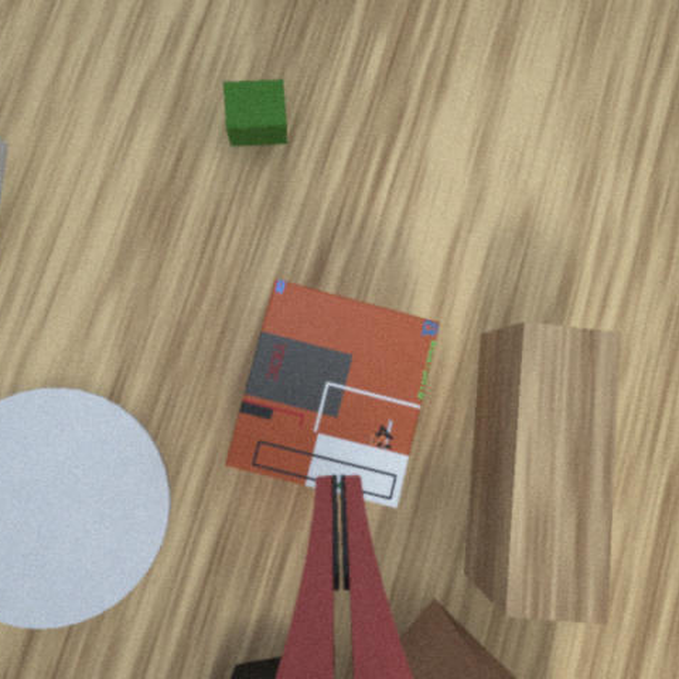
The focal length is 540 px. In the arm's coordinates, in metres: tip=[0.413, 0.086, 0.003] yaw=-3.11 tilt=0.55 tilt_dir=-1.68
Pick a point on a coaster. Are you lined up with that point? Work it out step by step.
Coaster: at (48, 508)
Spot straight below the gripper: (324, 454)
Offset right in the picture ≈ -0.121 m
Offset up in the picture ≈ -0.024 m
Picture right, in the arm's axes = (cos(yaw), sin(yaw)) = (cos(-3.11), sin(-3.11)) = (-1.000, -0.032)
Picture up, in the arm's axes = (-sin(yaw), cos(yaw)) = (0.032, -1.000)
Move = offset right * picture right + offset up * picture up = -0.121 * (-1.000, -0.032) + (-0.024) * (0.032, -1.000) = (0.120, 0.028) m
Goal = tip + move = (0.413, 0.086) + (0.120, 0.028) = (0.533, 0.114) m
Distance to move = sqrt(0.120^2 + 0.028^2) = 0.123 m
Lined up (within 0.02 m)? 0.123 >= 0.02, so no
